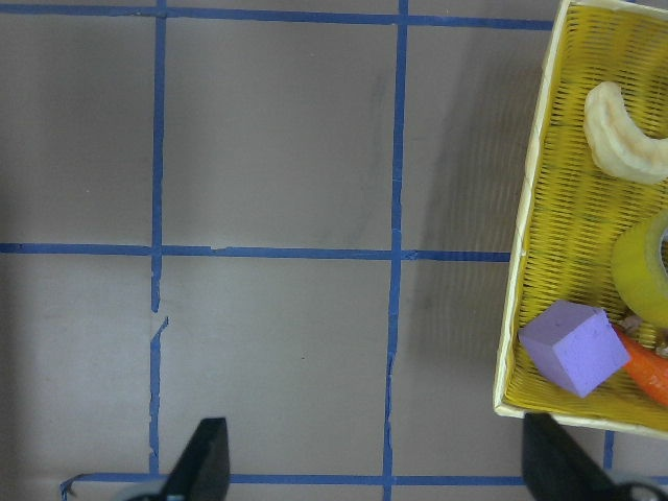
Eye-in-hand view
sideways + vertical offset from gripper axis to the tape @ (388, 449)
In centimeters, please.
In the end effector's frame, pointing the fingers straight at the tape @ (388, 449) calls for a shift of 4.2 centimeters right and 18.5 centimeters down.
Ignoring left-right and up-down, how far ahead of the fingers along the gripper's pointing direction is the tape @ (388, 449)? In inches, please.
The forward distance from the fingertips along the tool axis to the tape @ (388, 449) is 13.3 inches.
